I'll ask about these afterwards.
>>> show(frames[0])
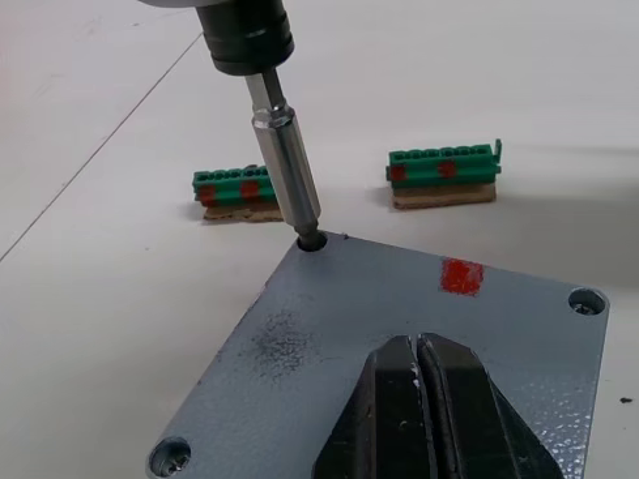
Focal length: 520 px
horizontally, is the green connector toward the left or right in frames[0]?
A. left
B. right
B.
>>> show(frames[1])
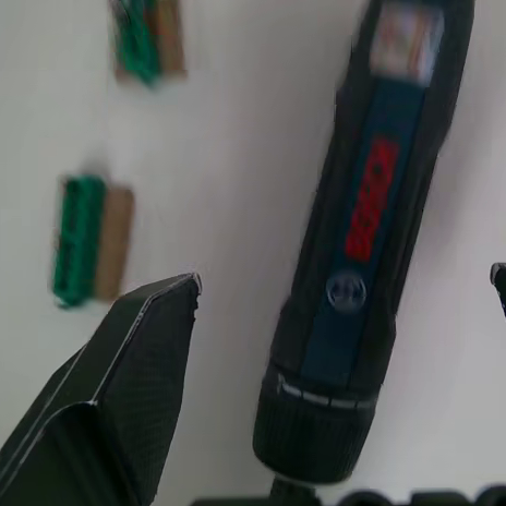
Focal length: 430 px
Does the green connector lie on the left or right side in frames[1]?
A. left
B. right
A.
